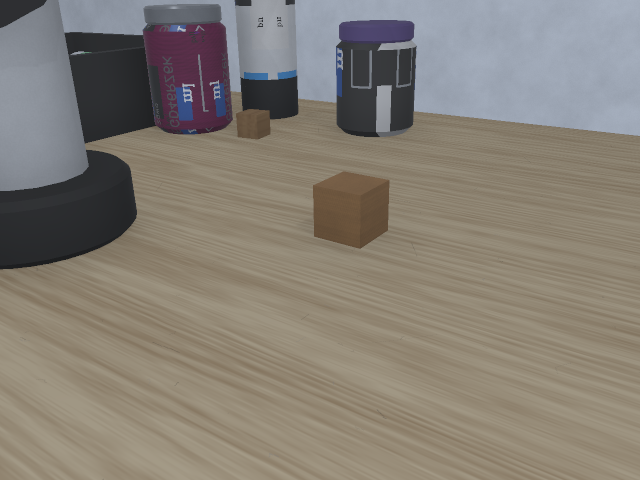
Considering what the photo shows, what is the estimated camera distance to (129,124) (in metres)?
0.561

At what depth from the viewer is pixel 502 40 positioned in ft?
2.259

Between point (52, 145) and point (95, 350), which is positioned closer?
point (95, 350)

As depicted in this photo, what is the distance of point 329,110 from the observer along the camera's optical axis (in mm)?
642

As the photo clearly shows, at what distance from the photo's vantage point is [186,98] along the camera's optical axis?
53.2cm

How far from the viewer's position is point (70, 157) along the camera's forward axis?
0.312 meters

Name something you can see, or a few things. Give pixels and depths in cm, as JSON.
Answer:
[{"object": "block", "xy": [351, 209], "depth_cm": 30.3}]

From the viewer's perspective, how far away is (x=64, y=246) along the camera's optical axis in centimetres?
29.6

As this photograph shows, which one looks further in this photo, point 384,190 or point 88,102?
point 88,102

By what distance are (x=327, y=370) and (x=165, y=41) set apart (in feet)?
1.305

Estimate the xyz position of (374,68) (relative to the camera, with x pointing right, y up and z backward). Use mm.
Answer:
(46, 146, -499)

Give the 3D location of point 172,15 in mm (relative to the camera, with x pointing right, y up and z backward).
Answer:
(-127, 194, -506)

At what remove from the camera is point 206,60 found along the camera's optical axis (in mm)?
526

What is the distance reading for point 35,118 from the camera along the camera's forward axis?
29.1 centimetres

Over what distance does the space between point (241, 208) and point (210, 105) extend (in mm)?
210

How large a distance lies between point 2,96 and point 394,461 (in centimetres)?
24.5

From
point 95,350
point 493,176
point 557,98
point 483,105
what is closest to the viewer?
point 95,350

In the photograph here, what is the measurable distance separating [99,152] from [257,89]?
26.2cm
